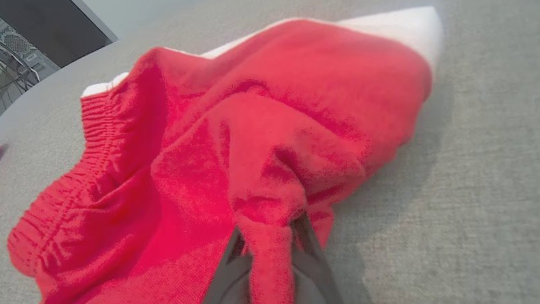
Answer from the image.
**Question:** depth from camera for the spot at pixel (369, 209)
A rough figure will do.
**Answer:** Approx. 12 centimeters.

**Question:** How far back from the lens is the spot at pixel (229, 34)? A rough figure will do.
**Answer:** Approx. 25 centimeters.

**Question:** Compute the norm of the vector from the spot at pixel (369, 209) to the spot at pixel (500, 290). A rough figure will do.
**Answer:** Approx. 4 centimeters.

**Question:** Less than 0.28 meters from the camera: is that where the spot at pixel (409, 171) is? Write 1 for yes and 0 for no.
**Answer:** 1

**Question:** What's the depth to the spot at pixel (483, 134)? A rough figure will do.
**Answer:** Approx. 12 centimeters.

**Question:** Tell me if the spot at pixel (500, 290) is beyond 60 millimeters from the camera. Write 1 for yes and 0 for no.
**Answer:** 1

